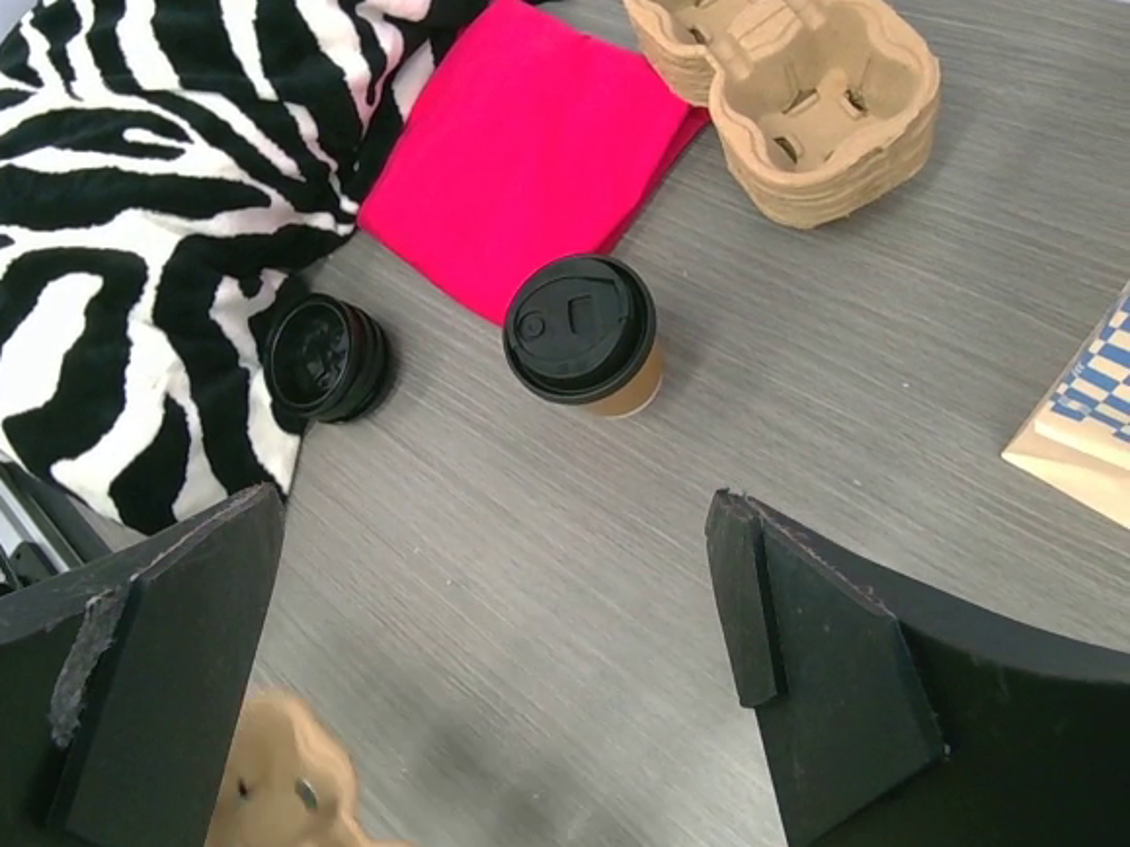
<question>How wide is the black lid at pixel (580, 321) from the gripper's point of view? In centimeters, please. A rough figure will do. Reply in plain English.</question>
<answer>It measures about 9 centimeters.</answer>
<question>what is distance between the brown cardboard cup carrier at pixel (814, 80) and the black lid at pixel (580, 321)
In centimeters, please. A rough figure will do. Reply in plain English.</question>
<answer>Roughly 21 centimeters in a straight line.</answer>
